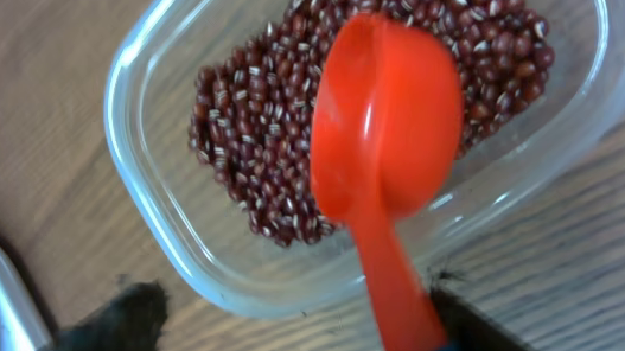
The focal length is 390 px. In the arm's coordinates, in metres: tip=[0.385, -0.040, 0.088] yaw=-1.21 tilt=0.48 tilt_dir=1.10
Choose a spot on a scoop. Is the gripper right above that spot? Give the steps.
Scoop: pixel (388, 115)
Spot straight below the gripper: (325, 268)
Gap right in the image ≈ 0.020 m
Gap up in the image ≈ 0.046 m
Image right, in the arm's axes = (cos(yaw), sin(yaw)) = (cos(-1.21), sin(-1.21)) = (0.353, -0.936)
Image up, in the arm's axes = (-sin(yaw), cos(yaw)) = (0.936, 0.353)
Move = gap right × image right + gap up × image up = 0.020 × (0.353, -0.936) + 0.046 × (0.936, 0.353) = (0.050, -0.002) m
Target = tip + move = (0.385, -0.040) + (0.050, -0.002) = (0.435, -0.042) m
Length of the move = √(0.050² + (-0.002)²) = 0.050 m
Lined up (within 0.02 m)? 0.050 ≥ 0.02, so no
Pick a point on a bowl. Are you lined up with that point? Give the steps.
Bowl: pixel (604, 38)
Spot straight below the gripper: (325, 268)
Gap right in the image ≈ 0.092 m
Gap up in the image ≈ 0.079 m
Image right, in the arm's axes = (cos(yaw), sin(yaw)) = (cos(-1.21), sin(-1.21)) = (0.353, -0.936)
Image up, in the arm's axes = (-sin(yaw), cos(yaw)) = (0.936, 0.353)
Move = gap right × image right + gap up × image up = 0.092 × (0.353, -0.936) + 0.079 × (0.936, 0.353) = (0.106, -0.058) m
Target = tip + move = (0.385, -0.040) + (0.106, -0.058) = (0.491, -0.098) m
Length of the move = √(0.106² + (-0.058)²) = 0.121 m
Lined up (within 0.02 m)? 0.121 ≥ 0.02, so no
